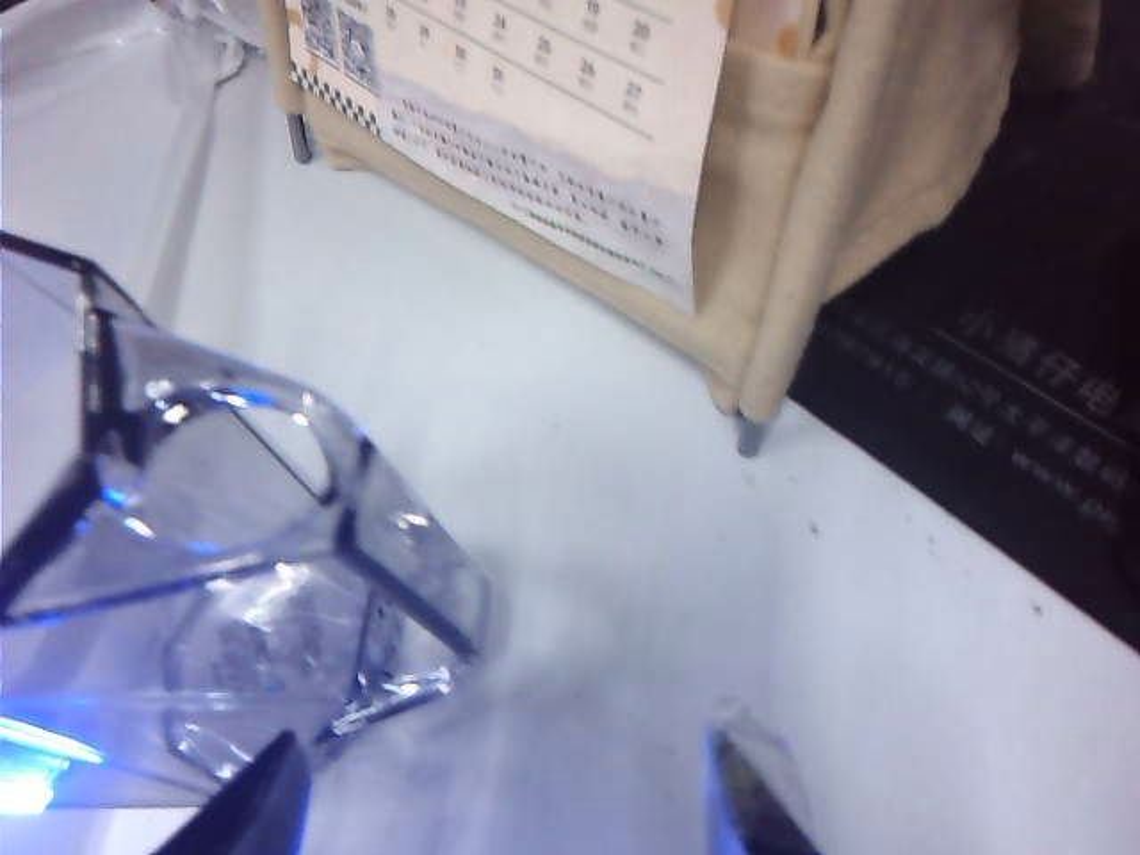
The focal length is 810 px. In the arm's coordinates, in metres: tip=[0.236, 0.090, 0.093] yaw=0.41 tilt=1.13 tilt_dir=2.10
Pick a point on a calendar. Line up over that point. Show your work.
Calendar: pixel (563, 111)
Where the gripper would land: (630, 820)
Gap right in the image ≈ 0.000 m
Gap up in the image ≈ 0.126 m
Image right, in the arm's axes = (cos(yaw), sin(yaw)) = (cos(0.41), sin(0.41)) = (0.917, 0.399)
Image up, in the arm's axes = (-sin(yaw), cos(yaw)) = (-0.399, 0.917)
Move = gap right · image right + gap up · image up = 0.000 · (0.917, 0.399) + 0.126 · (-0.399, 0.917) = (-0.050, 0.116) m
Target = tip + move = (0.236, 0.090) + (-0.050, 0.116) = (0.186, 0.206) m
Distance to move = √((-0.050)² + 0.116²) = 0.126 m
Already lined up (within 0.02 m)? 0.126 ≥ 0.02, so no
